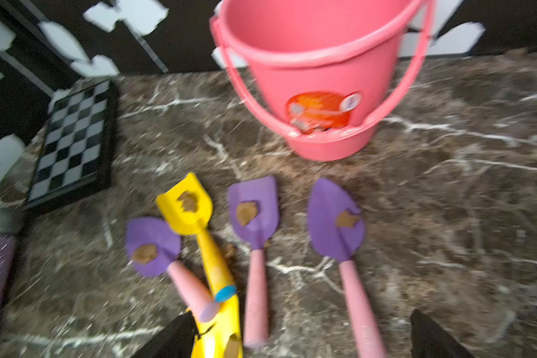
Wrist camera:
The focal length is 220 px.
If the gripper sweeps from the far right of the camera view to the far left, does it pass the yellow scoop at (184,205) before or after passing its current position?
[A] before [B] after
B
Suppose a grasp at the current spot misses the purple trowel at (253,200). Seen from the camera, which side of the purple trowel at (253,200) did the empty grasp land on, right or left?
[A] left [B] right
B
